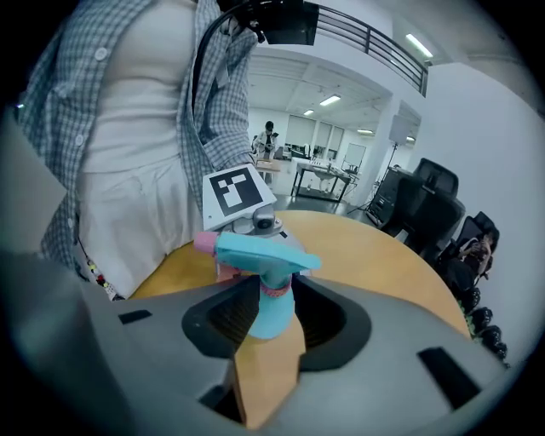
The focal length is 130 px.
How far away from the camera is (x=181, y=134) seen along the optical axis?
0.17 meters

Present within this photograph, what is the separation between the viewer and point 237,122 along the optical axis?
21.2 cm

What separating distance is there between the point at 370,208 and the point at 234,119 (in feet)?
8.60

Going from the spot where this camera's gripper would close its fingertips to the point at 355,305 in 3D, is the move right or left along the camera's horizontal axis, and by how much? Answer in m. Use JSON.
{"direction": "right", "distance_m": 0.046}

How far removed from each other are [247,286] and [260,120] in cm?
555.2

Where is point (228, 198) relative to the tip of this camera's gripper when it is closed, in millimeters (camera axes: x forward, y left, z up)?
(26, 44, 70)

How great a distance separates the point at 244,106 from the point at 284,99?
4.80 m

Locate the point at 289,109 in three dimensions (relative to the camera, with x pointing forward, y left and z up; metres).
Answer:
(3.980, -0.510, 3.911)

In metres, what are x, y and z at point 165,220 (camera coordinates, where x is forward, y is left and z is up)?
(0.201, 0.211, -0.012)

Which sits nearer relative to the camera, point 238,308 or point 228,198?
point 238,308

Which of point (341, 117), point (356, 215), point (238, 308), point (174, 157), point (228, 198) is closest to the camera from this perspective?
point (238, 308)

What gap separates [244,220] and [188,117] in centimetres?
20.2

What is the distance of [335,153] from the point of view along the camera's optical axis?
4575 millimetres

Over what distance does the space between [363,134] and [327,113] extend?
1595 millimetres

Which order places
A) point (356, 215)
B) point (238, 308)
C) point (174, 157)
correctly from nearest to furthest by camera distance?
point (238, 308), point (174, 157), point (356, 215)

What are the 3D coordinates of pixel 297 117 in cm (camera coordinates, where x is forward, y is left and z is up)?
(404.0, -78.8, 359.5)

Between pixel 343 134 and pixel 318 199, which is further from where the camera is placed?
pixel 343 134

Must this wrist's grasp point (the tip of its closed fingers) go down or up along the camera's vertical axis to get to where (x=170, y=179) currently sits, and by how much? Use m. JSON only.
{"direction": "up", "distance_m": 0.115}

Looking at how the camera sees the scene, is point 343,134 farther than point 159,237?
Yes

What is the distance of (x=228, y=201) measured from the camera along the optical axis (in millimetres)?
132

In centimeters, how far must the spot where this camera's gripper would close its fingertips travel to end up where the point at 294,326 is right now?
18.1

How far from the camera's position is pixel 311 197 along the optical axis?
2486 millimetres

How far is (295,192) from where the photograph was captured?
2566 mm

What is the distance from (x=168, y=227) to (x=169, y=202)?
0.06 meters

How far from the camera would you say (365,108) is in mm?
2557

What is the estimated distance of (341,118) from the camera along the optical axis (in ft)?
12.14

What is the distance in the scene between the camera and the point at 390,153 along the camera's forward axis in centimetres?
185.3
